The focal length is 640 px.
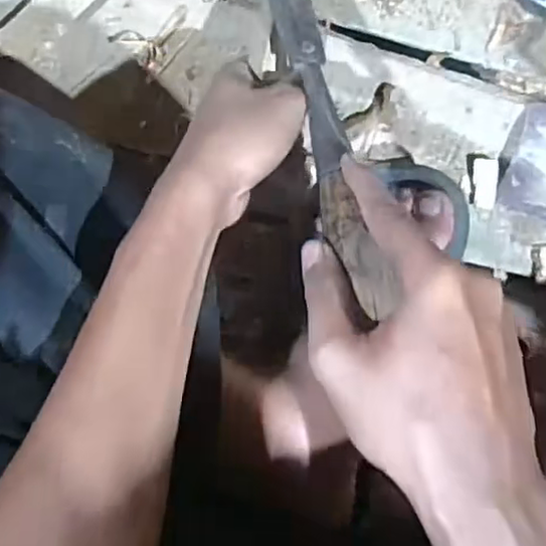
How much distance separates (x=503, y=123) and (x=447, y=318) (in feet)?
0.902

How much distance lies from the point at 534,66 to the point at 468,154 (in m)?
0.085

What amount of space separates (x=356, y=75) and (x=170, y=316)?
256 mm

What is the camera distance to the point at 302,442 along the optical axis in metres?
0.421

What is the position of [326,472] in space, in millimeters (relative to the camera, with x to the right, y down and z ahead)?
(29, 114, 425)

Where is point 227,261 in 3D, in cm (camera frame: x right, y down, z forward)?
(-3.7, -1.1, 51.8)

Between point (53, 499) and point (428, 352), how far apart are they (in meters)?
0.171

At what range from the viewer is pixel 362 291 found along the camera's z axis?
1.119ft

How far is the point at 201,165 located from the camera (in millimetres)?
349

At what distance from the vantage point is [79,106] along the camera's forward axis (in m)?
0.458

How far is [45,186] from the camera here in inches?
13.61

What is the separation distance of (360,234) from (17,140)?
193 mm

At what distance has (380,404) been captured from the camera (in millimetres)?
304

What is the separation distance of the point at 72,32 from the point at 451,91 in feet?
0.981

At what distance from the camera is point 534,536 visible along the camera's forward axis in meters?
0.297

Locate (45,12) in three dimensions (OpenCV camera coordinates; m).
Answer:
(-0.166, -0.188, 0.427)

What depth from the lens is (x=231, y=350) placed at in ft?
1.680

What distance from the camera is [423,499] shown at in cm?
30.2
